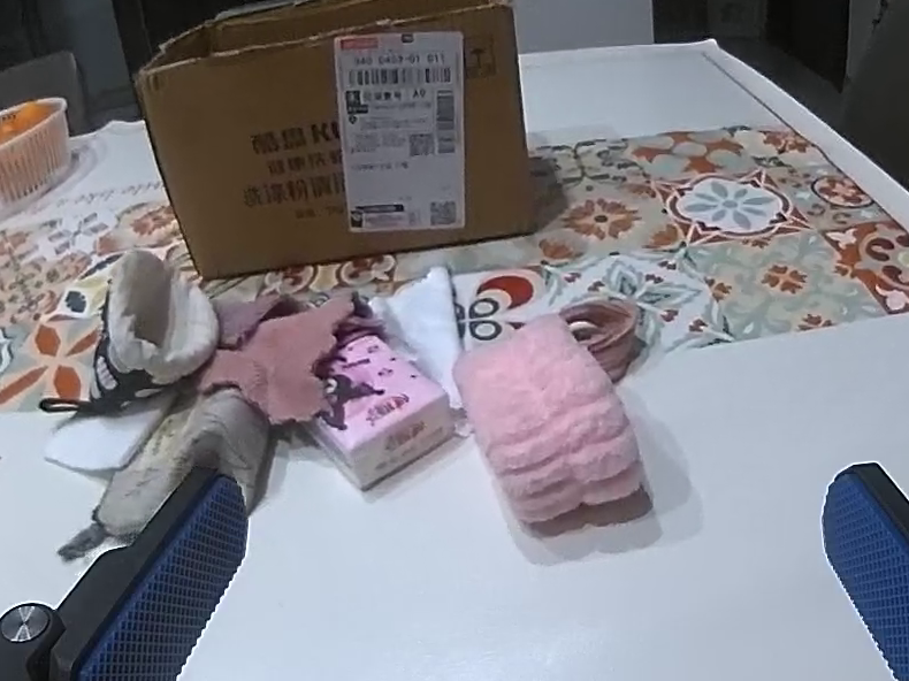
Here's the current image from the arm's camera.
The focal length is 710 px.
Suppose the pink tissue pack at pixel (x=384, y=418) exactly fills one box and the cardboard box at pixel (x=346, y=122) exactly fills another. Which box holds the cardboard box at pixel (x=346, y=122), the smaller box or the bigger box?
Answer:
The bigger box
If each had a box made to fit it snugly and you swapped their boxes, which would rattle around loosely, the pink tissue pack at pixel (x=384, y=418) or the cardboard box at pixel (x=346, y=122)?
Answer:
The pink tissue pack
